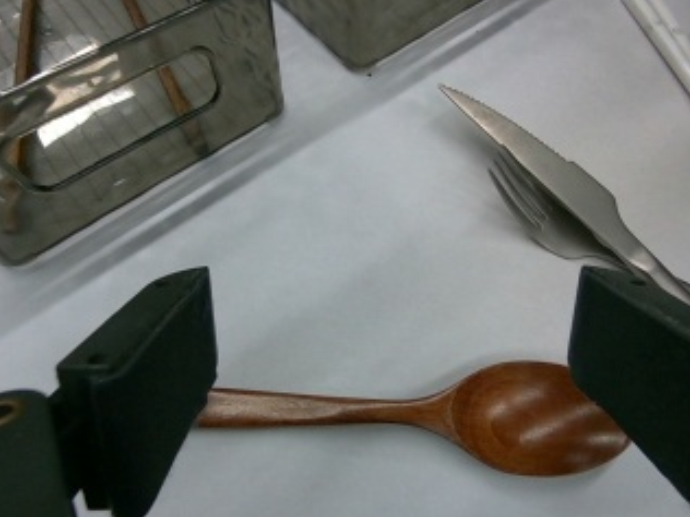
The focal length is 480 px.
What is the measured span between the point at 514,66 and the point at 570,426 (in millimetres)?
191

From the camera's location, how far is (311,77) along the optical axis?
257 mm

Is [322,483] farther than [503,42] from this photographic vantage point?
No

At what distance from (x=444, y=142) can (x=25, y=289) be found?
20.5cm

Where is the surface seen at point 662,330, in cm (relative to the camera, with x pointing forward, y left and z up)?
(7.4, -5.1, -1.2)

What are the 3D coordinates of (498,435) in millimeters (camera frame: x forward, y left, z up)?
(174, -57, -66)

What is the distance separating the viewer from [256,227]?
0.723 feet

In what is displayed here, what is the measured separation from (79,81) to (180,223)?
7.5cm

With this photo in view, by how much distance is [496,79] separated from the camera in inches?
10.10

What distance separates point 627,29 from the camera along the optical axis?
0.273 meters

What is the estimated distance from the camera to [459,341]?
0.650 feet

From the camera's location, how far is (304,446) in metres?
0.182

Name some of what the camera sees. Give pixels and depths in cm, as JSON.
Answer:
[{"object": "wooden spoon", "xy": [481, 413], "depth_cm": 17.7}]

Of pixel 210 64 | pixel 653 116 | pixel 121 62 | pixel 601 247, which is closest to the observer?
pixel 121 62

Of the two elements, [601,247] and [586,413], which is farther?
[601,247]

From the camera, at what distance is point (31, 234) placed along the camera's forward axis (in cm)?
19.9

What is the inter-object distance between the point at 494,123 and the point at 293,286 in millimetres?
121

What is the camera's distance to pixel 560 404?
175mm
